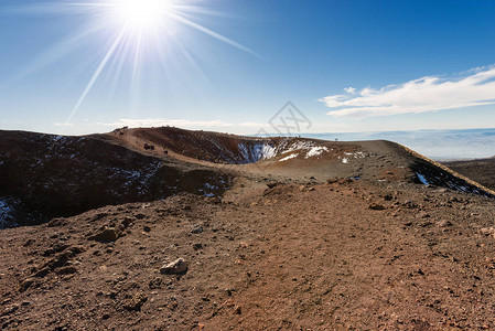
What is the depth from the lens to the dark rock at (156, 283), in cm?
471.9
